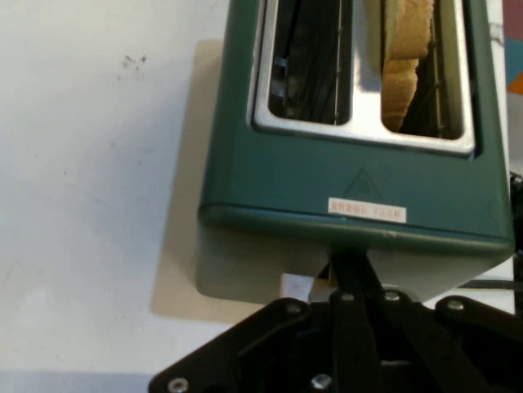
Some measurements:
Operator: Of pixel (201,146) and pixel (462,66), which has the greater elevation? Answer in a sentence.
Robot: Pixel (462,66) is higher.
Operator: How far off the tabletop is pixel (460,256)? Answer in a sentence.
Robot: It's 150 millimeters up.
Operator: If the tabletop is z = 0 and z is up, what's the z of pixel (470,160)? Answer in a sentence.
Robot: Its height is 157 millimeters.
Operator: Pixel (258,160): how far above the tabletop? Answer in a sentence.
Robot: It's 156 millimeters up.
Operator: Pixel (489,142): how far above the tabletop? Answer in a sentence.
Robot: Its height is 157 millimeters.
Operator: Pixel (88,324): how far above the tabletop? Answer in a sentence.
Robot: It's 0 millimeters up.
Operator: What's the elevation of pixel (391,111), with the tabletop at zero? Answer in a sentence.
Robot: Its height is 142 millimeters.
